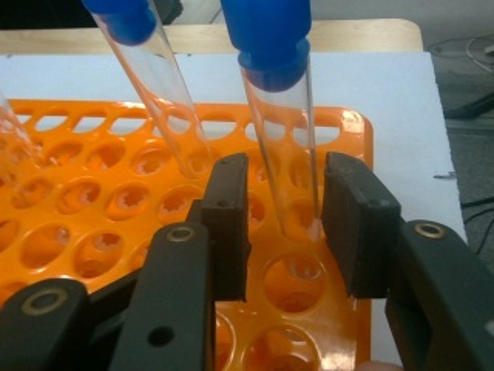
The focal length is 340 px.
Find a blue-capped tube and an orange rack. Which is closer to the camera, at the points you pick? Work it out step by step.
Blue-capped tube: at (127, 19), depth ≈ 7.8 cm
Orange rack: at (116, 190), depth ≈ 13.3 cm
Depths: 7.8 < 13.3
Closer: blue-capped tube
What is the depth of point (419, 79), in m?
0.234
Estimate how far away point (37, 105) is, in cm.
18.0
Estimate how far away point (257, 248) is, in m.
0.097
